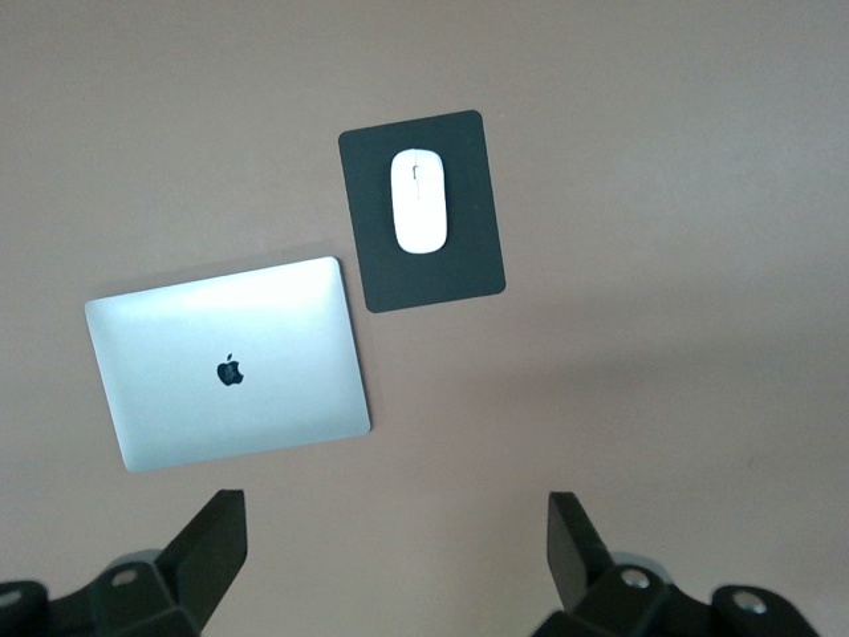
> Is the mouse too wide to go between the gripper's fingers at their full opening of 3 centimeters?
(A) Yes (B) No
(A)
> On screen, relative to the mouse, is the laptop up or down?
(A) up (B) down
(B)
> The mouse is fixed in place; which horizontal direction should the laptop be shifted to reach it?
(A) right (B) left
(A)
